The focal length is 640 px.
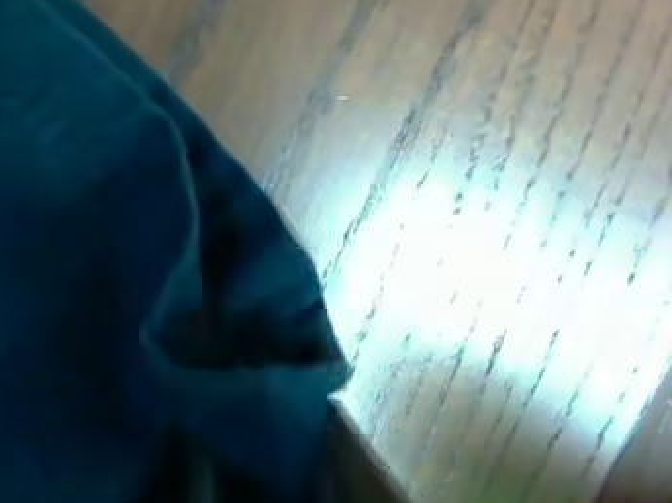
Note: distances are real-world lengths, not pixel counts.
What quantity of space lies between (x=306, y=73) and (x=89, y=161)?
34mm

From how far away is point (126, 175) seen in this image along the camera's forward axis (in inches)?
3.46

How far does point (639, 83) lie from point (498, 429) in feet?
0.217

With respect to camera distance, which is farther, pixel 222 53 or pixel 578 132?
pixel 578 132

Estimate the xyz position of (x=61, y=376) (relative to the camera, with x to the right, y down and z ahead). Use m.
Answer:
(-0.041, 0.019, 0.093)

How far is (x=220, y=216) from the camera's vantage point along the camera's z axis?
95 mm

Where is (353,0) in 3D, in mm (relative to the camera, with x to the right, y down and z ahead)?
(2, -37, 92)

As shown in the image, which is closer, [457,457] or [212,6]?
[212,6]

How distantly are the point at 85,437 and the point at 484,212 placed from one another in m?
0.074

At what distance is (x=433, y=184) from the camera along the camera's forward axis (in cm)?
10.5

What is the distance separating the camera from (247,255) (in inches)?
3.85

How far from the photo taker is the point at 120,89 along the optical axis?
0.084m

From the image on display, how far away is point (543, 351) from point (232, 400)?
0.200 feet

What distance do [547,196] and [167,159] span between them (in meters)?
0.065

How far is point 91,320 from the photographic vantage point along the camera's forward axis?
9.2cm

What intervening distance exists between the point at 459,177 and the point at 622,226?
0.114 ft

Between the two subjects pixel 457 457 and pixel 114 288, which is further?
pixel 457 457

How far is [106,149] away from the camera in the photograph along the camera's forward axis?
8.6 cm

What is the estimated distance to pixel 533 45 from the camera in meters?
0.104

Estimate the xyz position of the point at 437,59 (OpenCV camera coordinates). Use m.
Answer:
(0.015, -0.030, 0.099)

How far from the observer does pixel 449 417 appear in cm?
12.0
